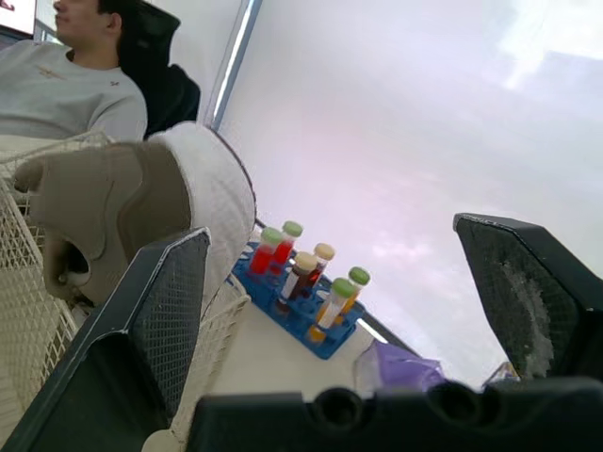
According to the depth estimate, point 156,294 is 7 centimeters from the camera.
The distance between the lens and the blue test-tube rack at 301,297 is 60 centimeters.
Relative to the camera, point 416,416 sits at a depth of 5 centimeters.
